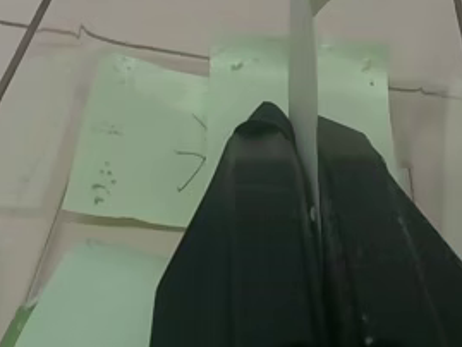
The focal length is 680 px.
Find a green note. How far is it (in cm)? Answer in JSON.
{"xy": [138, 167], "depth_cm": 17.9}
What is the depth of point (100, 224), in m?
0.17
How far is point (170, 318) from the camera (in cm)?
6.2
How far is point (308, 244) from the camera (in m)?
0.07
